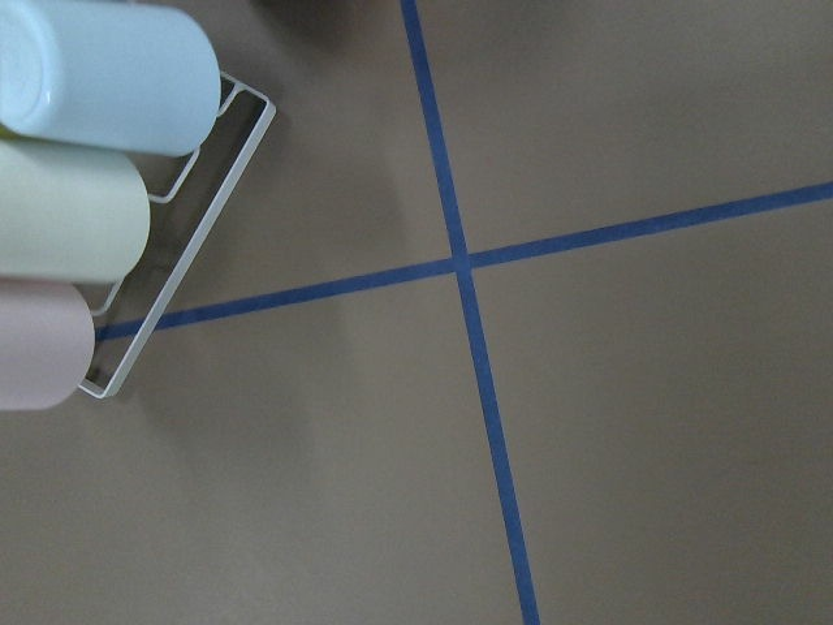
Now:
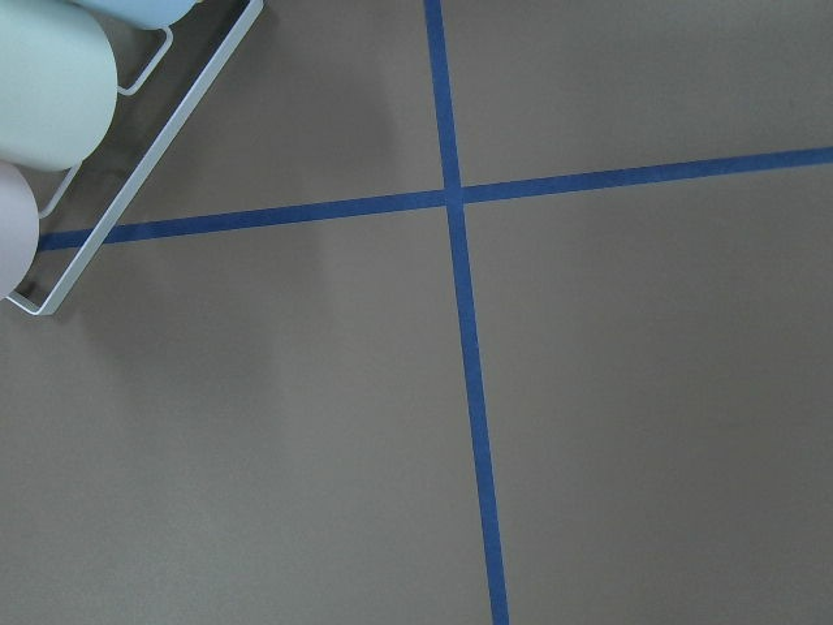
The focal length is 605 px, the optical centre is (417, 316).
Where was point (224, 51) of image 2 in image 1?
[246, 152]
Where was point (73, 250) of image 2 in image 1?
[129, 339]
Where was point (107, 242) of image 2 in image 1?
[157, 329]
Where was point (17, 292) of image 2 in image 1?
[86, 378]
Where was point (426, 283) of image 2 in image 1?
[442, 345]
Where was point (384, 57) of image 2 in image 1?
[388, 142]
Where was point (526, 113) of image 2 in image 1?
[523, 180]
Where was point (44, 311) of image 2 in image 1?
[109, 394]
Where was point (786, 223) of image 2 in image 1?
[791, 261]
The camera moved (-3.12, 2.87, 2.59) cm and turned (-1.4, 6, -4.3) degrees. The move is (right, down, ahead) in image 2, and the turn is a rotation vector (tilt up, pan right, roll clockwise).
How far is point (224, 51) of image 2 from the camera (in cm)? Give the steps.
In image 1: (246, 152)
Lens distortion: small
With the camera's turn undone = (246, 152) rotated by (1.4, -6, 4.3) degrees = (188, 115)
Disparity in y = 115 - 51 = 64 px
Pixels from centre = 115 - 316 = -201 px
Depth = (focal length * move down - pixels from centre * move ahead) / disparity = (605 * 2.87 - (-201) * 2.59) / 64 = (1736.35 - (-520.59)) / 64 = 2256.94 / 64 = 35.3 cm
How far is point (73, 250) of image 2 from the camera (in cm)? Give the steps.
In image 1: (129, 339)
Lens distortion: small
With the camera's turn undone = (129, 339) rotated by (1.4, -6, 4.3) degrees = (47, 300)
Disparity in y = 300 - 250 = 50 px
Pixels from centre = 300 - 316 = -16 px
Depth = (focal length * move down - pixels from centre * move ahead) / disparity = (605 * 2.87 - (-16) * 2.59) / 50 = (1736.35 - (-41.44)) / 50 = 1777.79 / 50 = 35.6 cm
